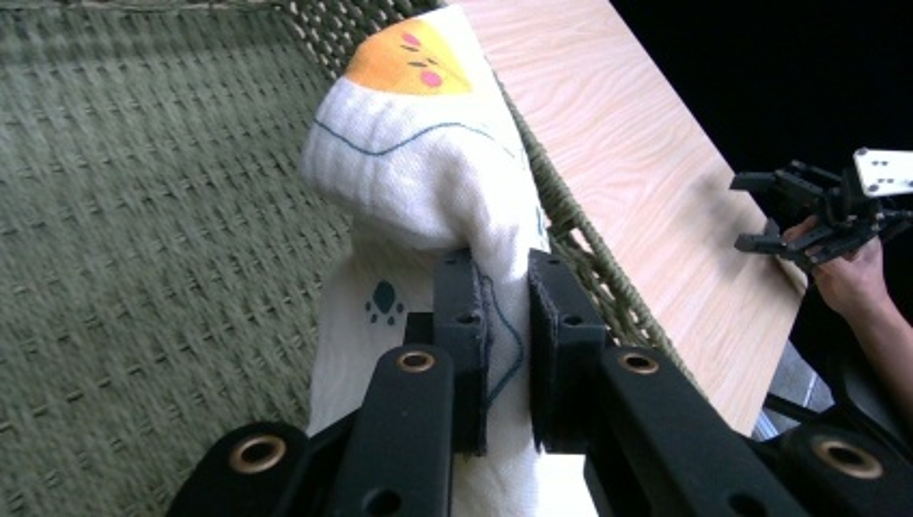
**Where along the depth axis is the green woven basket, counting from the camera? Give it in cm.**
The estimated depth of the green woven basket from the camera is 22.1 cm.

